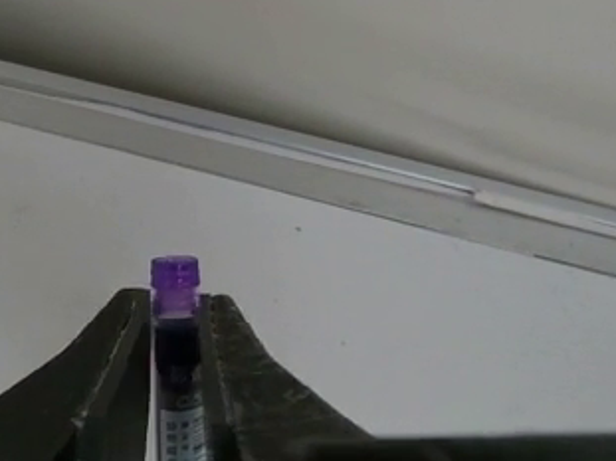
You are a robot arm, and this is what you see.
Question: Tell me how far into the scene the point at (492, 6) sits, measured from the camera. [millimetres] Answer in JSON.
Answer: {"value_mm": 325}

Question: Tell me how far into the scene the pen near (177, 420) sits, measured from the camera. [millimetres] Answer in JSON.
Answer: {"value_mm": 128}

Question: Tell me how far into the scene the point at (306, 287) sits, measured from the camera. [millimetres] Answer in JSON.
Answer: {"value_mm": 365}

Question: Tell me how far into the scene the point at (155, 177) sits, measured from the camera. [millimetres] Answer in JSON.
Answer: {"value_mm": 380}

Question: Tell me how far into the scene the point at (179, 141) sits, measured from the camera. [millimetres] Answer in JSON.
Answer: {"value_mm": 397}

